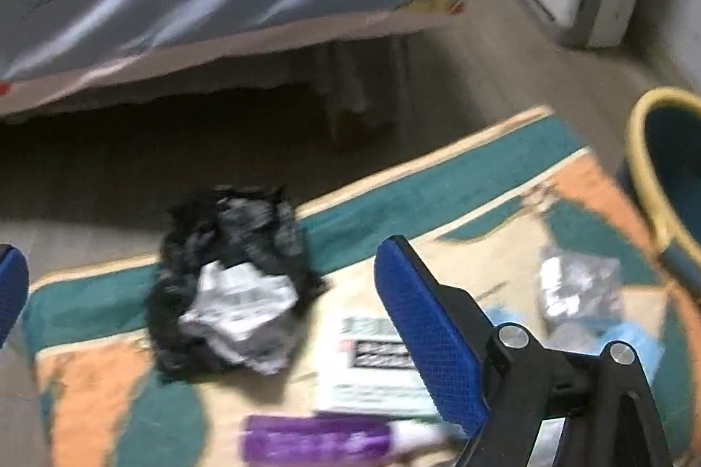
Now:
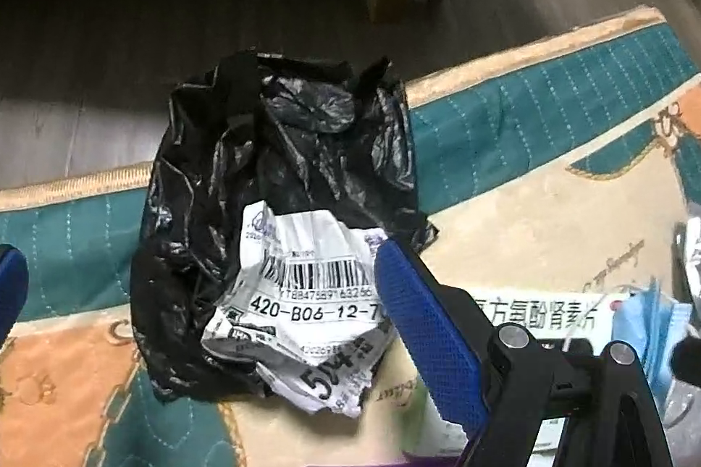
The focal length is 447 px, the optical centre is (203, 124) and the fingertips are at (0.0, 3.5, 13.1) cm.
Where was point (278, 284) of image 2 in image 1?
[223, 303]
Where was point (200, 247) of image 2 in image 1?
[182, 286]
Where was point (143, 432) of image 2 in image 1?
[152, 404]
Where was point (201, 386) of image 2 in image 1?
[187, 369]
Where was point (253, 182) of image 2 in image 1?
[212, 252]
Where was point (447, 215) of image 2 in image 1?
[335, 274]
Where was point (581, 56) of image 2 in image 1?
[456, 160]
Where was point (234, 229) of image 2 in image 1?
[198, 275]
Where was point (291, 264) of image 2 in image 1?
[231, 293]
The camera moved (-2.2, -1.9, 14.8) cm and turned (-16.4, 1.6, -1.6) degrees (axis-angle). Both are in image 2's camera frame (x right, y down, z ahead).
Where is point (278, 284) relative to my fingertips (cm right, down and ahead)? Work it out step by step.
In image 1: (223, 303)
Lens distortion: too large to triangulate
Depth ≈ 13.4 cm
Right of the camera ≈ 2.4 cm
Down from the camera ≈ 5.1 cm
From the fingertips = (right, down, depth) - fingertips = (2.4, 5.1, 13.4) - (0.0, 3.5, 13.1) = (2.4, 1.6, 0.3) cm
Between the fingers? maybe
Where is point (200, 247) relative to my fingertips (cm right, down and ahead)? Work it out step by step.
In image 1: (182, 286)
Lens distortion: too large to triangulate
Depth ≈ 13.6 cm
Right of the camera ≈ -0.1 cm
Down from the camera ≈ 3.9 cm
From the fingertips = (right, down, depth) - fingertips = (-0.1, 3.9, 13.6) - (0.0, 3.5, 13.1) = (-0.1, 0.4, 0.5) cm
Between the fingers? yes
